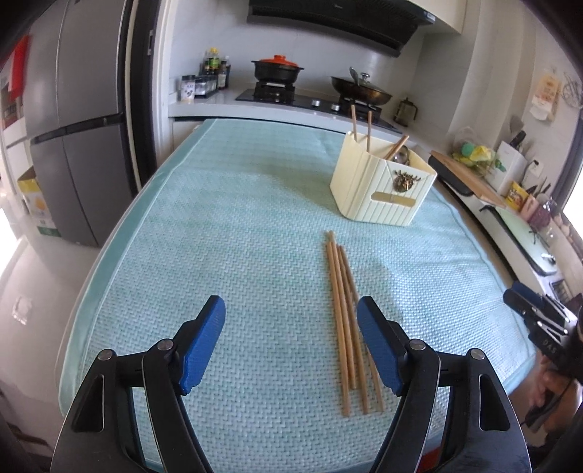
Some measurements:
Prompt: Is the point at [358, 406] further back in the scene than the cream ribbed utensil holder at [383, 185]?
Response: no

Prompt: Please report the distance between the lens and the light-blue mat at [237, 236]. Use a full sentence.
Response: The distance between the lens and the light-blue mat at [237, 236] is 12.3 in.

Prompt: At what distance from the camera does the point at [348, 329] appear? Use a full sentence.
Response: From the viewpoint of this photo, the point at [348, 329] is 9.1 in away.

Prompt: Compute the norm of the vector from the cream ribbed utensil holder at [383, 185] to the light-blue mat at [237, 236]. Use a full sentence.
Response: The vector from the cream ribbed utensil holder at [383, 185] to the light-blue mat at [237, 236] has a length of 9.5 in.

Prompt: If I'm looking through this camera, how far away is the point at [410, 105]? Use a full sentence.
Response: Relative to the camera, the point at [410, 105] sits at a depth of 40.9 in.

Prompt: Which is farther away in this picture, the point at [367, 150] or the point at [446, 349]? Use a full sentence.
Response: Out of the point at [367, 150] and the point at [446, 349], the one further from the camera is the point at [367, 150].

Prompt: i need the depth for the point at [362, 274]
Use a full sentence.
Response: The depth at the point at [362, 274] is 11.8 in.

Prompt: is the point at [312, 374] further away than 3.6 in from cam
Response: yes

